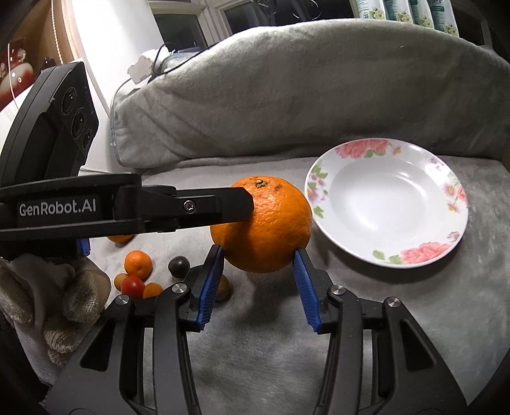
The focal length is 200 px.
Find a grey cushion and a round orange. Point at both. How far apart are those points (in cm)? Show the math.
Grey cushion: at (257, 359), depth: about 10.9 cm
Round orange: at (259, 244), depth: about 11.0 cm
Offset in the image plane: about 9.1 cm
Depth offset = 11.0 - 10.9 = 0.1 cm
Straight-line distance = sqrt(offset in the image plane^2 + depth offset^2) = sqrt(9.1^2 + 0.1^2) = 9.1 cm
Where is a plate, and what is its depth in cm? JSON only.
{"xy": [385, 199], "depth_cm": 17.8}
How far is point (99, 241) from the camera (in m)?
0.29
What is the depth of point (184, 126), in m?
0.31
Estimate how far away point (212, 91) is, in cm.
24.5
